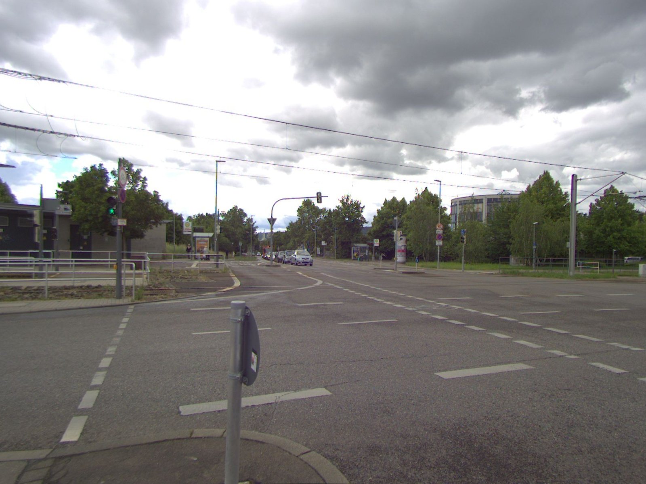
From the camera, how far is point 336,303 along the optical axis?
11.2 meters

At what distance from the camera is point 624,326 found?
8646mm

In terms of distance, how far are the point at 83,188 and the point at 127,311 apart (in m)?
21.5

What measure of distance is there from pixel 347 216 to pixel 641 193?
4085cm

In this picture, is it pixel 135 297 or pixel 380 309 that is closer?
pixel 380 309

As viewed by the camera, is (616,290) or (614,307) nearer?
(614,307)

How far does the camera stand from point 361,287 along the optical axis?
16157mm

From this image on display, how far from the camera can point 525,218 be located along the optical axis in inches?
1804

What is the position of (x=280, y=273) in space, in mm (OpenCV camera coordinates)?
(-2527, 1776, 23230)

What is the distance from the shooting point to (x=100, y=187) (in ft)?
87.4

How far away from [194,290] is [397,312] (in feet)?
24.7

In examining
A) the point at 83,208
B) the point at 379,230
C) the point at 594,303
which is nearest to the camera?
the point at 594,303

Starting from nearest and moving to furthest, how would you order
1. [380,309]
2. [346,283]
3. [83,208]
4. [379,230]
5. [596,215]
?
1. [380,309]
2. [346,283]
3. [83,208]
4. [596,215]
5. [379,230]

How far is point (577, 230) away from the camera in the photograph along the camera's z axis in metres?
56.8

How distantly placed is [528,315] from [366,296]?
4.86 m

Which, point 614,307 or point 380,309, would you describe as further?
point 614,307

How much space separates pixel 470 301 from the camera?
12439 mm

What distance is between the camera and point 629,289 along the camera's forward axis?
18.3 meters

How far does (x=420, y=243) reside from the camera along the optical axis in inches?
2136

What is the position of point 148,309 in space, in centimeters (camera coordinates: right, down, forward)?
(-418, 157, 940)

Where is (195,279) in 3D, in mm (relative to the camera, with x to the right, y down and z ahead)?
(-5637, 1604, 17342)

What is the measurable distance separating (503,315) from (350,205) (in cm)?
6236

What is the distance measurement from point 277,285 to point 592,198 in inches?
2283
